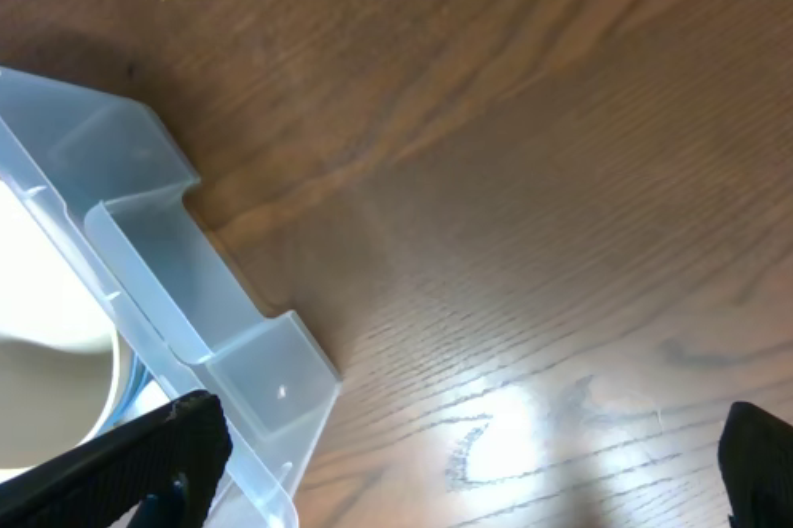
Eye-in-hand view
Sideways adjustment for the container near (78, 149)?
20 cm left

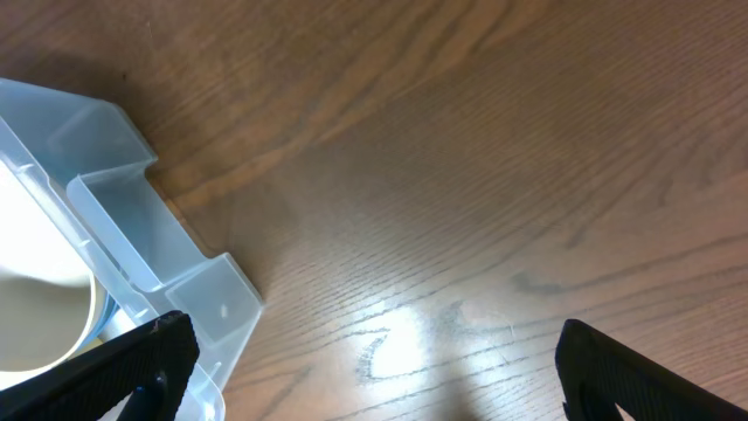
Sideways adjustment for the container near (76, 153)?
21 cm left

